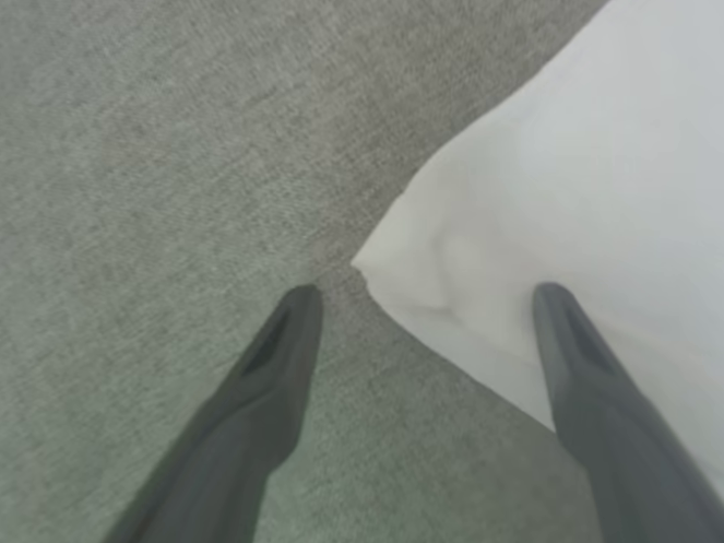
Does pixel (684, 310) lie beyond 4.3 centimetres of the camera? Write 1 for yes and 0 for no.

1

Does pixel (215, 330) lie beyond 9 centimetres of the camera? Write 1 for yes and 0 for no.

1

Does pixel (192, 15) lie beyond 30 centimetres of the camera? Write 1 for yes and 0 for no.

0

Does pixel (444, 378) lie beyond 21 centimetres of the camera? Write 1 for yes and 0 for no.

0

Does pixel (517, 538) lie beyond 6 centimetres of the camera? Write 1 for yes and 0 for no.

1

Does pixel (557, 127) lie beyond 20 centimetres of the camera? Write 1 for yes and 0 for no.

0

